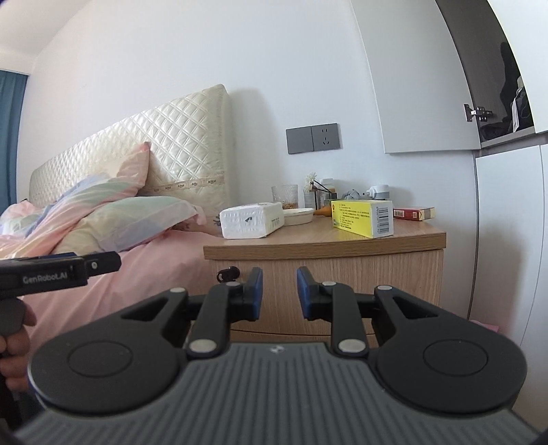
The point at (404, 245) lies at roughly 0.340 m from the camera.
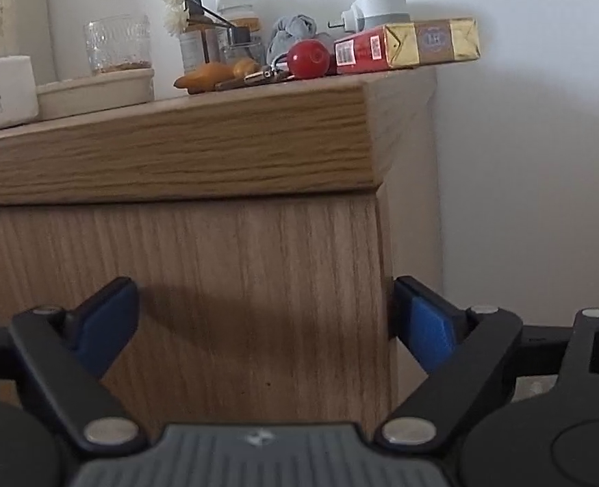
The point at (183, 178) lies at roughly 0.135 m from the camera.
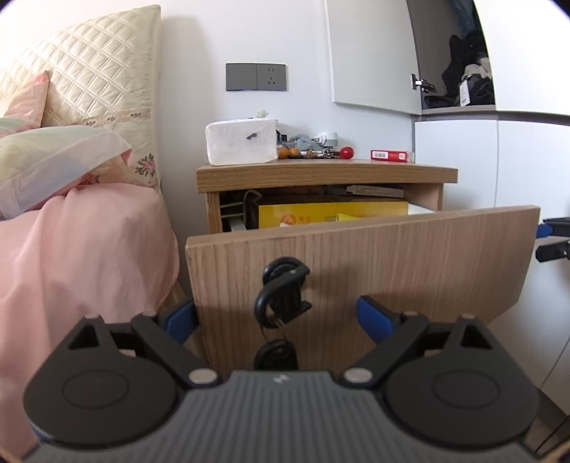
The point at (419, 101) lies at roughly 0.750 m from the camera.
